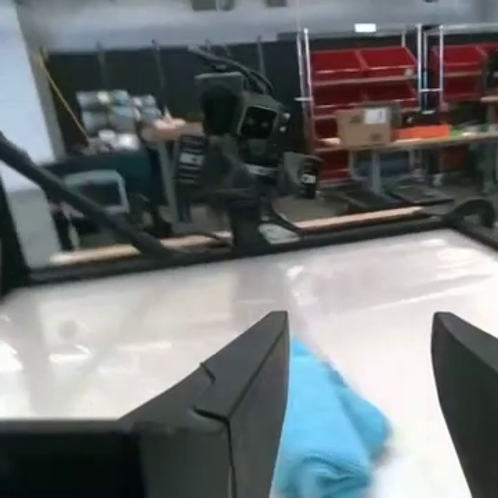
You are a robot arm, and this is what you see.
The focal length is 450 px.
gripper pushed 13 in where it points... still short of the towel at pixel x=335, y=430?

no

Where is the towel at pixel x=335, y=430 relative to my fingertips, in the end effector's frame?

0.1 in to the right, 6.3 in down and 5.5 in forward

